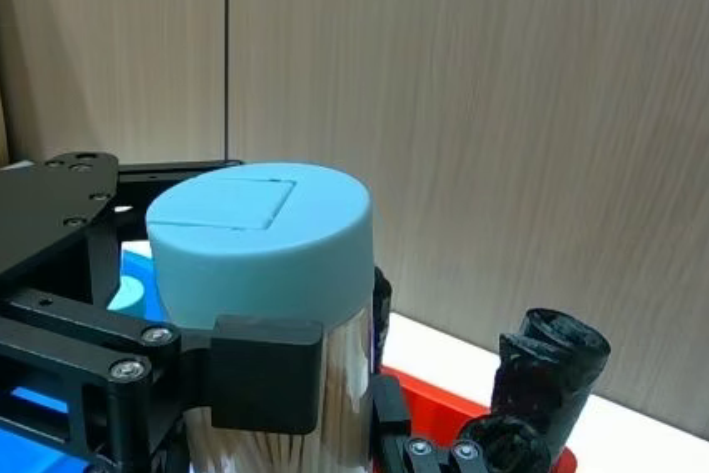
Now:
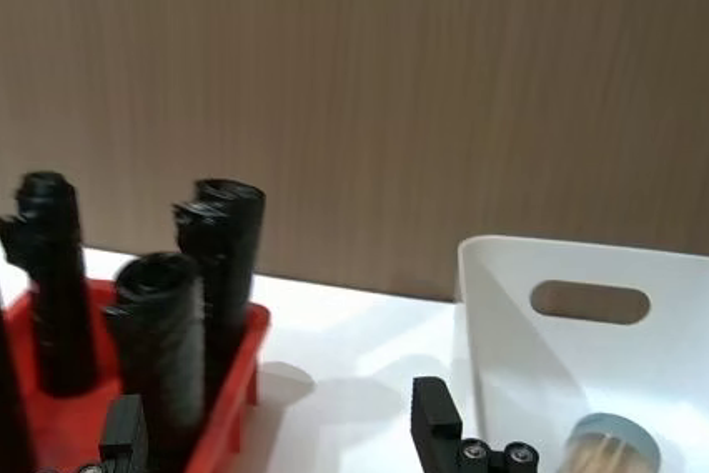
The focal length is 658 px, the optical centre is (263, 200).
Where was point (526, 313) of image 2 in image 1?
out of view
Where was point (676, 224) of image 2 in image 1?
out of view
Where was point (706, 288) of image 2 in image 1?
out of view
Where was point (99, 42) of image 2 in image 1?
[411, 104]
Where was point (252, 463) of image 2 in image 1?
out of view
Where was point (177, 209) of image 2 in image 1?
[504, 340]
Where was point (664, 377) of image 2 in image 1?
out of view
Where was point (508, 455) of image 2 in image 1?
on the gripper
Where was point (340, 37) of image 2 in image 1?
[706, 146]
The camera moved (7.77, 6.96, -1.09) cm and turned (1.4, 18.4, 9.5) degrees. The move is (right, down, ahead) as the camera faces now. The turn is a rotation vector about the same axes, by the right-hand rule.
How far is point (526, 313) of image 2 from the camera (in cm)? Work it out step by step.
In image 1: out of view, so can't triangulate
Depth by eye ≈ 46.9 cm
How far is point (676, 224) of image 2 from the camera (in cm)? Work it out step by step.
In image 1: out of view, so can't triangulate
Depth by eye ≈ 51.4 cm
